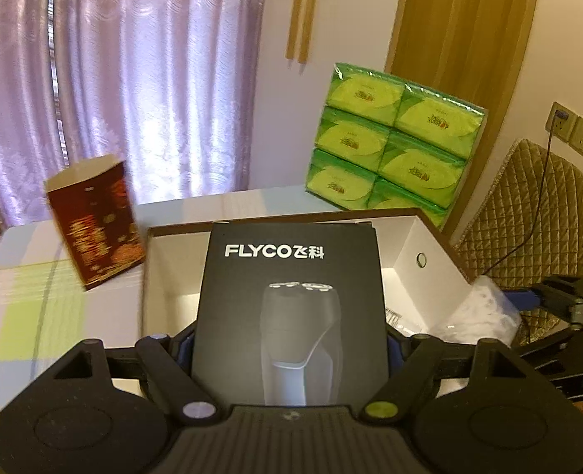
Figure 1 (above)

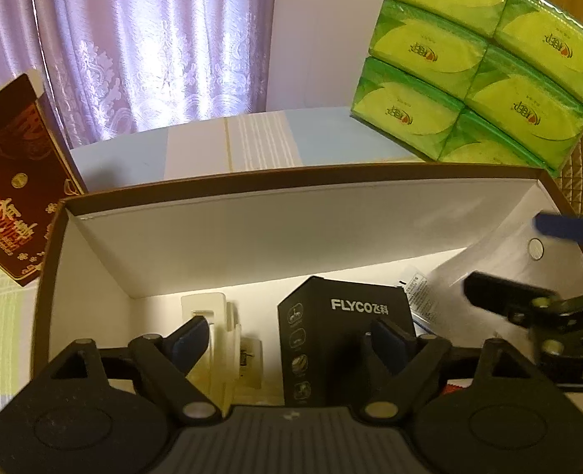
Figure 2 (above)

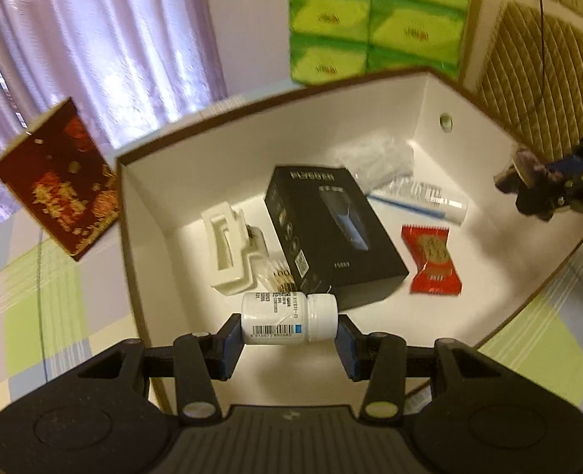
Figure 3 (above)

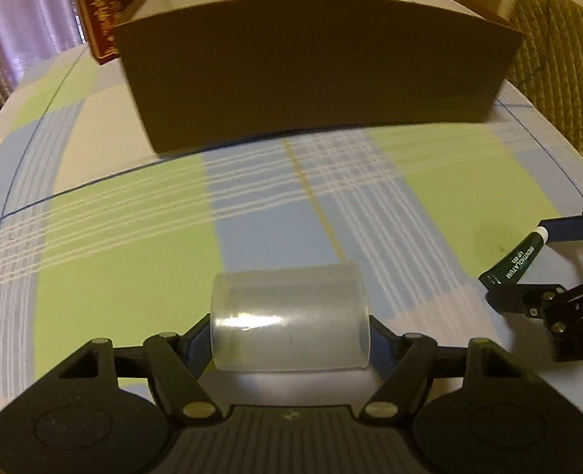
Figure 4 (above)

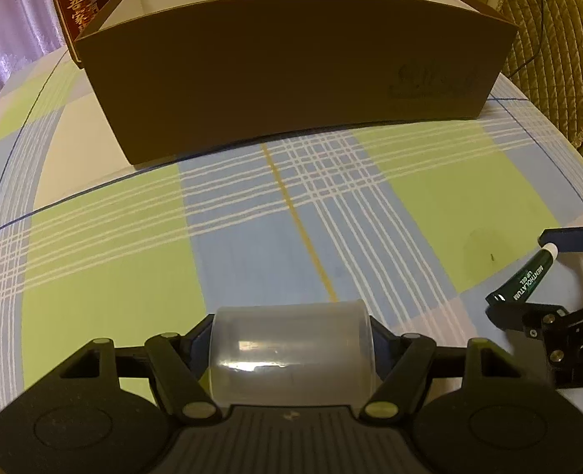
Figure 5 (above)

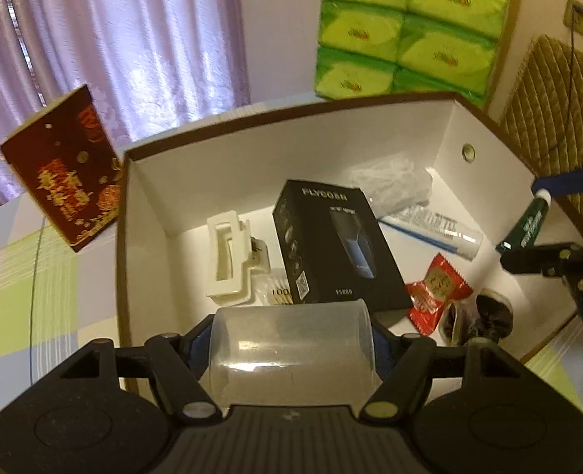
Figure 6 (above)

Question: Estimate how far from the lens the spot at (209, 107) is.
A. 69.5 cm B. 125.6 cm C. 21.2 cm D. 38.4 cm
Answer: B

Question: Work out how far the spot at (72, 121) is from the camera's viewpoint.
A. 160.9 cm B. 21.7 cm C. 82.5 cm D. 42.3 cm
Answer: B

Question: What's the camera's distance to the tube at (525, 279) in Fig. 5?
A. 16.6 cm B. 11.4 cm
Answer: A

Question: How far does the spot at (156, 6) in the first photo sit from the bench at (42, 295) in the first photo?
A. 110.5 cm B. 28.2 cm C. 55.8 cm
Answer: A

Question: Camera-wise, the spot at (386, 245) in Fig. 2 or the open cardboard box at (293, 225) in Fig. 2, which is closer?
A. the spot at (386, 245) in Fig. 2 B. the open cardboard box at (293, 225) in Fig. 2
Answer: B

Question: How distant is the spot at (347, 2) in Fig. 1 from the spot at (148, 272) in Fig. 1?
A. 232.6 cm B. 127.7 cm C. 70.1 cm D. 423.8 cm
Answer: C

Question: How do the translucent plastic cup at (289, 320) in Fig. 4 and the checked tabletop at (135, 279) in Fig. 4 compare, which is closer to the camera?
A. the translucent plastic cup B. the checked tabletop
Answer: A

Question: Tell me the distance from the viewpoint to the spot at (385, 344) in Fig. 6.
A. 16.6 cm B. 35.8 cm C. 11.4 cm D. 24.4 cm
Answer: C

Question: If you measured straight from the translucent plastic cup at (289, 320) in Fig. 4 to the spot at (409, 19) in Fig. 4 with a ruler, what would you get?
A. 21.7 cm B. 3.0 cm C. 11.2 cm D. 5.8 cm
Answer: A

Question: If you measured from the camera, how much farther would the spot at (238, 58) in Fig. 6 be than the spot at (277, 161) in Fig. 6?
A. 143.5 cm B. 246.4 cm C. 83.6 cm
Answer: C

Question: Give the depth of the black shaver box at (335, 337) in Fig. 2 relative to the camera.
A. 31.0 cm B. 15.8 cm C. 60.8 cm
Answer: B

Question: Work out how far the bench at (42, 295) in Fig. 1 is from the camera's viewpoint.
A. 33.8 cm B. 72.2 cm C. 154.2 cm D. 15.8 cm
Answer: A

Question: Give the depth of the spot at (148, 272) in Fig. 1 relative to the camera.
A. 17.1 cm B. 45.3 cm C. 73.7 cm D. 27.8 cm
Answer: D

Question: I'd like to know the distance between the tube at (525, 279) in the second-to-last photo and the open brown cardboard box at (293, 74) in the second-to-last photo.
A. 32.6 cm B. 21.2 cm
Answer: B

